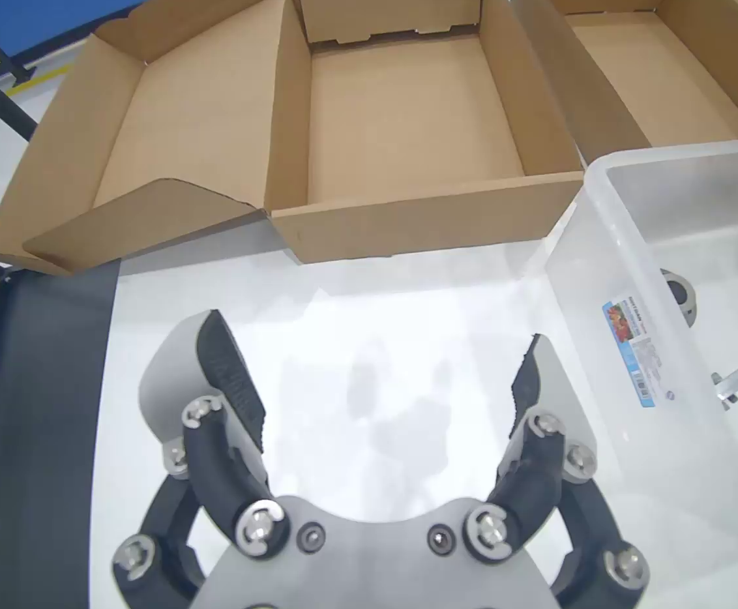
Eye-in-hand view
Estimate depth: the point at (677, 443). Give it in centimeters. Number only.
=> 14.8
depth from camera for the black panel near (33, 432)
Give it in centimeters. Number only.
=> 25.1
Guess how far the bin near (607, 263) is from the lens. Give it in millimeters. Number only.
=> 177
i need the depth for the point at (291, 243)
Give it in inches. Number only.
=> 9.7
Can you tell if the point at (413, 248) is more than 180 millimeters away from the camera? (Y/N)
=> Y
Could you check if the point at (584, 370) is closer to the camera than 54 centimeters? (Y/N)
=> Y
